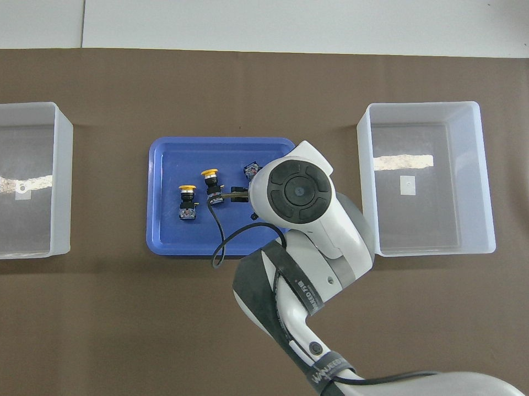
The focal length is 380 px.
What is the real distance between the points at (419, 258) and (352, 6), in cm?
81.4
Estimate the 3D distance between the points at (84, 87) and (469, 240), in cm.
96.9
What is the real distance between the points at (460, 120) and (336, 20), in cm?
38.4
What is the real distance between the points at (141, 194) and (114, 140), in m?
0.146
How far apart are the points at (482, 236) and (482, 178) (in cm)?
12.4
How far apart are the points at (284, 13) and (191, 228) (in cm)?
58.6
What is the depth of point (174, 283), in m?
0.853
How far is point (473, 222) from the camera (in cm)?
84.6
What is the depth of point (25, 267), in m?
0.848
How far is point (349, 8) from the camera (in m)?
0.962
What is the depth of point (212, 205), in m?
0.870
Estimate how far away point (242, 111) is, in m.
0.911
